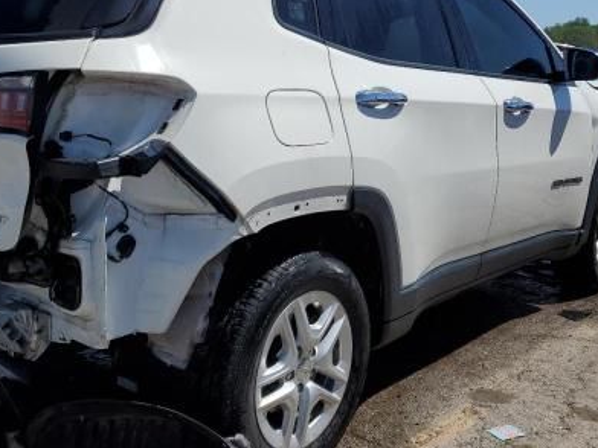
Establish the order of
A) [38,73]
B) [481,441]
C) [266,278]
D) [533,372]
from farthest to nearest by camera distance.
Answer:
[533,372] > [481,441] > [266,278] > [38,73]

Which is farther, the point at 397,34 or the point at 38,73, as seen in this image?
the point at 397,34

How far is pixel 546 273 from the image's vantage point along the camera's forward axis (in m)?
6.11

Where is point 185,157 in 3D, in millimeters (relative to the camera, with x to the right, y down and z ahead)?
(-328, -192, 2330)

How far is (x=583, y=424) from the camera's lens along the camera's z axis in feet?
11.8

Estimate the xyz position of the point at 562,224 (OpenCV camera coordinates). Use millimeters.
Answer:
(1489, 0, 4740)

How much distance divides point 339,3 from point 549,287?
3299mm

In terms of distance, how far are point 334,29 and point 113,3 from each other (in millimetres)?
965

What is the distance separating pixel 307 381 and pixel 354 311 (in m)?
0.32

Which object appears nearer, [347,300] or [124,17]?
[124,17]

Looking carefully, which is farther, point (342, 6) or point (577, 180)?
point (577, 180)

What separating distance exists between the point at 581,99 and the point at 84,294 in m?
3.54

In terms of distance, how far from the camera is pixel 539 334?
472 cm

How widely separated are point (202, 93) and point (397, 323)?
4.72 ft

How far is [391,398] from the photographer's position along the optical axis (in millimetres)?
3767

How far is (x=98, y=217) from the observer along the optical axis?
223cm

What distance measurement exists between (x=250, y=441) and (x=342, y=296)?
24.7 inches

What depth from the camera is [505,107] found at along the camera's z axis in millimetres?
3960

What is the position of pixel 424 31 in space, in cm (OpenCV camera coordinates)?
(57, -87, 367)

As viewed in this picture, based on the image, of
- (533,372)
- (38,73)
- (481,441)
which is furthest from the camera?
(533,372)

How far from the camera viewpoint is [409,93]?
3267mm

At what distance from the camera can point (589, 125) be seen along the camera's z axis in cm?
487

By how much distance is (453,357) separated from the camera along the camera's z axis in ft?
14.2
